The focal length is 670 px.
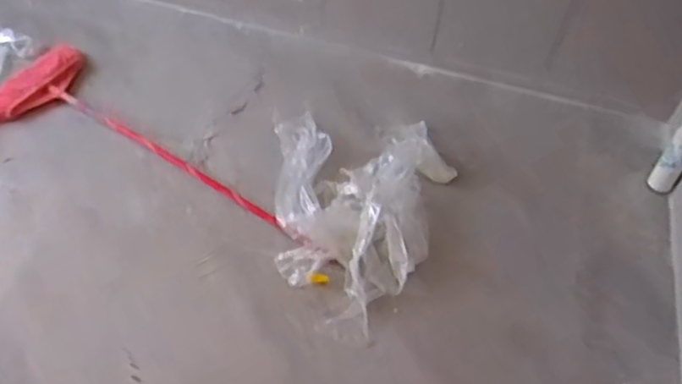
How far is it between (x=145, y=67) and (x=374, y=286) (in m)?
1.23

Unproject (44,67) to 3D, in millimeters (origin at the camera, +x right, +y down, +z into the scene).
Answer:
(-943, -397, 2132)

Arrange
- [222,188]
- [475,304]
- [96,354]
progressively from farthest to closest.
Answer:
[222,188], [475,304], [96,354]

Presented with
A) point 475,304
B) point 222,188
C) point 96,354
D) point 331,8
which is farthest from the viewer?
point 331,8

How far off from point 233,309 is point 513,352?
2.388 feet

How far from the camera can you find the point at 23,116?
2086 millimetres

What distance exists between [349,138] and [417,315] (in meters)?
0.61

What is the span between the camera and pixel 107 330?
1.67 meters

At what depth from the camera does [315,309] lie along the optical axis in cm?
176.7

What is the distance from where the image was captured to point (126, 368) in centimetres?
162.0

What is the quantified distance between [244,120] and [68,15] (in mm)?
852

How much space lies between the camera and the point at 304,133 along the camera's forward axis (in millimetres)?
2085

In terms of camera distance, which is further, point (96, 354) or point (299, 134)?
point (299, 134)

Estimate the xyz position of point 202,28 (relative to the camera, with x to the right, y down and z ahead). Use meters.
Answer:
(-0.496, -0.587, 2.402)

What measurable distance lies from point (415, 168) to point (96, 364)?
3.371 feet

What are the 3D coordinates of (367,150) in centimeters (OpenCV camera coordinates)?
(8.3, -12.8, 208.6)

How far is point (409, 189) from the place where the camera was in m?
1.95

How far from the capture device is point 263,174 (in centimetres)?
200.3

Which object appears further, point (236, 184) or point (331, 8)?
point (331, 8)

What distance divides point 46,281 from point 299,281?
67.0 cm

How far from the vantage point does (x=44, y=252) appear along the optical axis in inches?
72.87

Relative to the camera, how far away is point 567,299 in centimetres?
179.1
